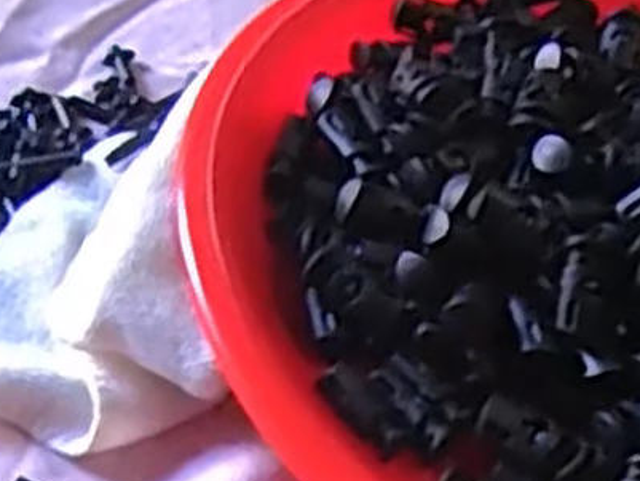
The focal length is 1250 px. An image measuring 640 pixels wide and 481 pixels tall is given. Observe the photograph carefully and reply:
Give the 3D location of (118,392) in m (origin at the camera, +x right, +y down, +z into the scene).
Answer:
(-0.052, 0.039, 0.319)

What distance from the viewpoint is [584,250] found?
0.328 meters

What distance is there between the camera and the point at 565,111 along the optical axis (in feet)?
1.172

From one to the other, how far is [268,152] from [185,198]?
0.131 ft

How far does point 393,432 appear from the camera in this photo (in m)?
0.309

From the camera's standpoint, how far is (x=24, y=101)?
1.282ft

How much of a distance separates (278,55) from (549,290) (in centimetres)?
11.3

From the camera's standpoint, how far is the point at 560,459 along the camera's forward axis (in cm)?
30.9

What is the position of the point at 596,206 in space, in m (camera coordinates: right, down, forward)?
(0.075, -0.009, 0.341)

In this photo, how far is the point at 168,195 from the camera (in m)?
0.332

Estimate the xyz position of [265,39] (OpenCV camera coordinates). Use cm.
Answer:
(-1.7, -6.1, 38.2)

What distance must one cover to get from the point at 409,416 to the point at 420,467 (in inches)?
0.58

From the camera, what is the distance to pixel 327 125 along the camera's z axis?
1.198ft

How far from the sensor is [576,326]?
32.5 cm

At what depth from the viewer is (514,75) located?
37.1cm
